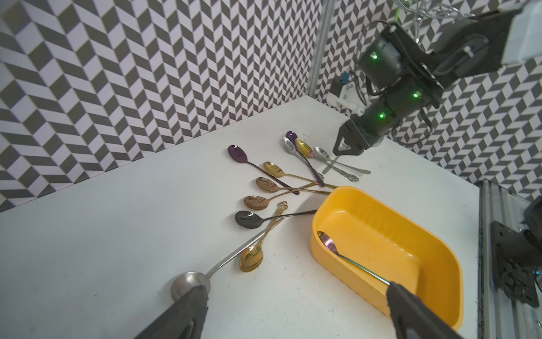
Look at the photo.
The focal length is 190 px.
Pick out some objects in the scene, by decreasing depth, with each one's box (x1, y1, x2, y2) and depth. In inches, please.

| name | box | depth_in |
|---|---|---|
| silver spoon | [282, 137, 324, 180] | 21.4 |
| iridescent spoon | [296, 138, 359, 182] | 20.9 |
| purple spoon | [228, 145, 299, 195] | 19.0 |
| gold spoon | [263, 161, 338, 189] | 18.1 |
| copper spoon | [256, 177, 331, 195] | 16.8 |
| yellow plastic tray | [311, 186, 464, 330] | 15.9 |
| gold spoon | [244, 183, 330, 210] | 15.4 |
| black spoon | [235, 210, 317, 229] | 13.9 |
| silver spoon | [317, 231, 390, 286] | 13.5 |
| gold spoon | [239, 201, 288, 272] | 12.3 |
| silver spoon | [170, 218, 283, 301] | 11.1 |

